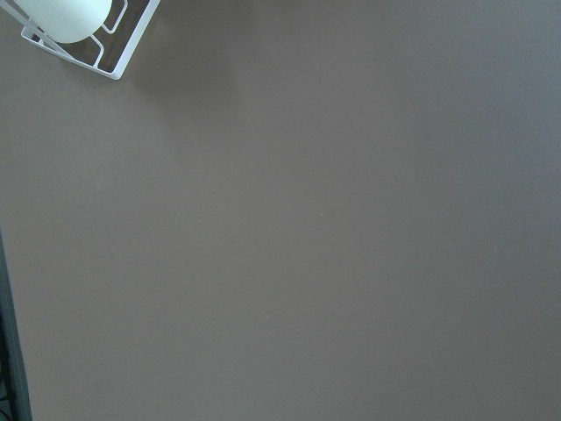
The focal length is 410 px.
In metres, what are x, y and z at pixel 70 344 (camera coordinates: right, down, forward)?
(-0.218, 0.136, 0.421)

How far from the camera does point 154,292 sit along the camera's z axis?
0.417m

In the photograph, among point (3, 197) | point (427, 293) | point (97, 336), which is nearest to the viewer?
point (427, 293)

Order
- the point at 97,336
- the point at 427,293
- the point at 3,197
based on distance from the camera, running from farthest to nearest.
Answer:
the point at 3,197 > the point at 97,336 > the point at 427,293

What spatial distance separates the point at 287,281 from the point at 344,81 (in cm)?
21.4

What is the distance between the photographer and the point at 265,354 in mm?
395

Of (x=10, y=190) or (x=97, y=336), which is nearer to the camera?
(x=97, y=336)

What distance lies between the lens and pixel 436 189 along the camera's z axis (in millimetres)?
396

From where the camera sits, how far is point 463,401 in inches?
14.44

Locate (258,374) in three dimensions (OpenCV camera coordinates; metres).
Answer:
(-0.022, 0.155, 0.393)

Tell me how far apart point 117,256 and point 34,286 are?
0.098 meters

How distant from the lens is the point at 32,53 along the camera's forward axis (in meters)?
0.477

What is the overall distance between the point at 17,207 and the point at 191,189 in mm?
200

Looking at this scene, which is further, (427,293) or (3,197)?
(3,197)

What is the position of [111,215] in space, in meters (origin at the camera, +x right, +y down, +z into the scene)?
(-0.181, 0.003, 0.435)

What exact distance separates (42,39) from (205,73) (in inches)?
7.78

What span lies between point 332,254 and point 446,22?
0.266m

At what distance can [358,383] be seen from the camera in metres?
0.380

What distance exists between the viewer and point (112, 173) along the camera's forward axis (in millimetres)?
442

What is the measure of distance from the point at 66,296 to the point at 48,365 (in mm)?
72

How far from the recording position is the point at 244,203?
1.373ft

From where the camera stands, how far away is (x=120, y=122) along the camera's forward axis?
1.475 feet
